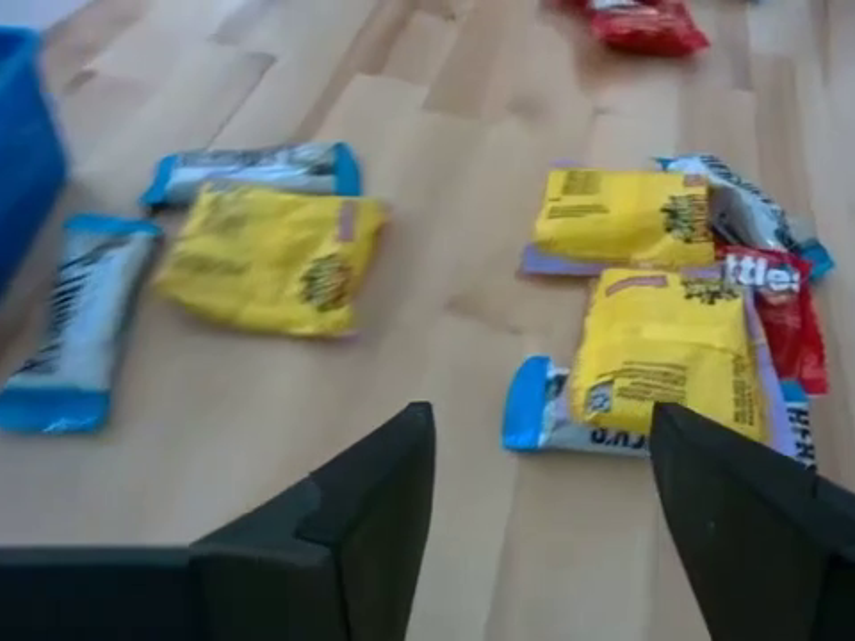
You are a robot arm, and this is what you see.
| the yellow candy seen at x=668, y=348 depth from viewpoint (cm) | 19.4 |
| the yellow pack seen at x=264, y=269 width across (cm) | 6.9 |
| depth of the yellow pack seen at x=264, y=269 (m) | 0.215 |
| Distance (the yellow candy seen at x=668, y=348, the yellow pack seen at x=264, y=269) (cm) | 14.9 |
